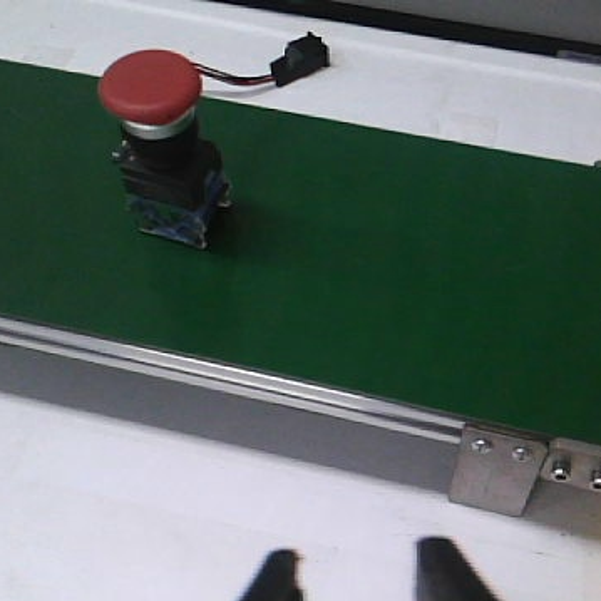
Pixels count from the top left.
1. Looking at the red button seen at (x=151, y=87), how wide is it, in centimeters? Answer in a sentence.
A gripper closing on the red button seen at (x=151, y=87) needs an opening of about 3.7 cm.
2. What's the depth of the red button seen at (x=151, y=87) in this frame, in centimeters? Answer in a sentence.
From where the picture was taken, the red button seen at (x=151, y=87) is about 30.8 cm away.
